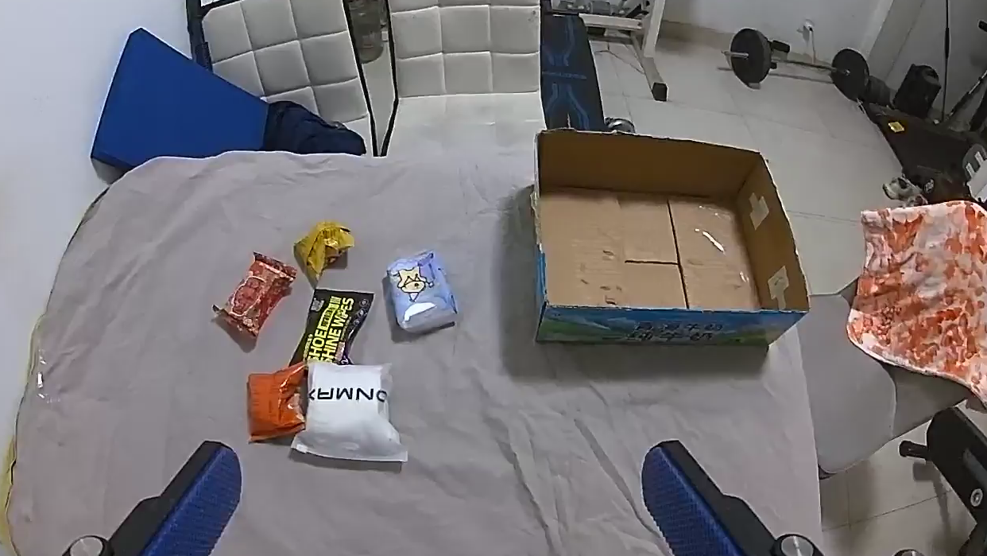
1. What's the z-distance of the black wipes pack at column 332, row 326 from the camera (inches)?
23.1 in.
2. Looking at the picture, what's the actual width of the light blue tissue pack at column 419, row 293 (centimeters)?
7.5 cm.
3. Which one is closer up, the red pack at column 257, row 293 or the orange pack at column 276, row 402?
The orange pack.
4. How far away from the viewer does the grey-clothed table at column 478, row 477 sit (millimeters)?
492 mm.
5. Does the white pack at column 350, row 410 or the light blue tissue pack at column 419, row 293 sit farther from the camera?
The light blue tissue pack.
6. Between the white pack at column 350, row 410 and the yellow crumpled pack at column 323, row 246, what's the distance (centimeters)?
23.2 cm.
